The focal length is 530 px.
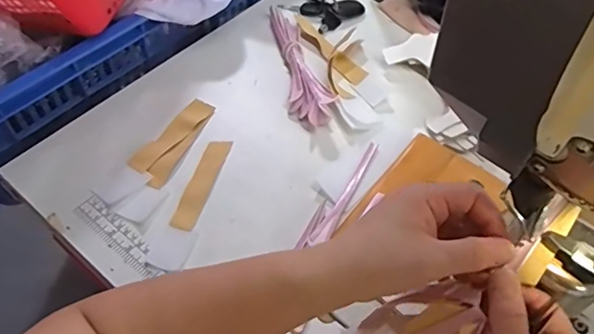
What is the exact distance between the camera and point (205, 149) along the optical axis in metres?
0.59

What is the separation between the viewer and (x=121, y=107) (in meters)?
0.62

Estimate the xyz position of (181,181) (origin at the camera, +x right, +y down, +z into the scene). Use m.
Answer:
(-0.122, 0.016, 0.566)

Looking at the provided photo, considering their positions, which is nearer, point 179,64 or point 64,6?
point 64,6

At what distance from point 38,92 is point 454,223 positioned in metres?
0.46

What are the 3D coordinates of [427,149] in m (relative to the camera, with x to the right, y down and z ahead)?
(0.143, -0.019, 0.581)

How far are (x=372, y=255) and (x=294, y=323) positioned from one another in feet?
0.27

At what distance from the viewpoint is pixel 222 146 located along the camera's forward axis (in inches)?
23.51

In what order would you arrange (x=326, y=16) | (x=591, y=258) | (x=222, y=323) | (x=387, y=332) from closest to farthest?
(x=591, y=258), (x=222, y=323), (x=387, y=332), (x=326, y=16)

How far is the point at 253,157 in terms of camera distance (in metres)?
0.59

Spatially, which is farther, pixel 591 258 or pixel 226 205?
pixel 226 205

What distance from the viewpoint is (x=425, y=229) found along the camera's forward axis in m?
0.33

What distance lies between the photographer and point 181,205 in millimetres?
546

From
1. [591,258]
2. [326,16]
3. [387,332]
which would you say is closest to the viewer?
[591,258]

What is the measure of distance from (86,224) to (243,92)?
24.2cm

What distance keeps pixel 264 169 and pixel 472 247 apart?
302 millimetres

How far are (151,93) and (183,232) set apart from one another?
0.20 meters

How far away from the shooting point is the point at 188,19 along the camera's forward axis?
65.6cm

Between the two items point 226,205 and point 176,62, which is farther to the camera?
point 176,62

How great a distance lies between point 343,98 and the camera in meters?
0.64

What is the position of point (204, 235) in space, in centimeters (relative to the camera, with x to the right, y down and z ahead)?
(-9.2, 6.9, 53.1)

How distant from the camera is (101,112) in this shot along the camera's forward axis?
61.6 cm

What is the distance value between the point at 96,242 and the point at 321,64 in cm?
33.7
